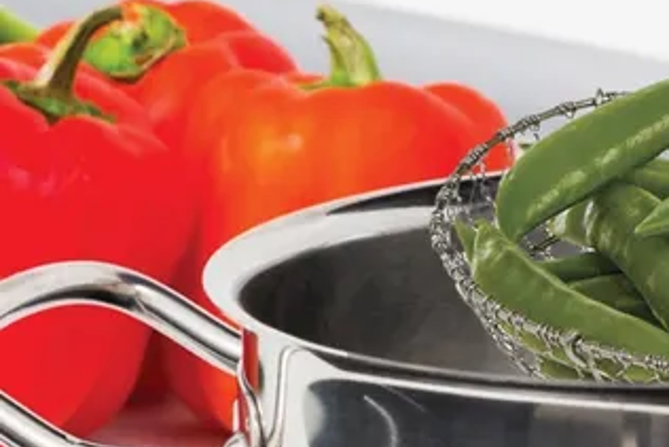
Question: how far is the spider strainer at (653, 369) from the red bell pepper at (308, 157) in real life
Answer in millimetres. Leave out the unit.
Answer: 289

Question: Can you tell how far the spider strainer at (653, 369) is from the camera in millimetres? Leave out the unit.
Answer: 865

Question: Can you tell me whether the red bell pepper at (308, 157) or the pot rim at (422, 204) is closer to the camera?
Answer: pot rim

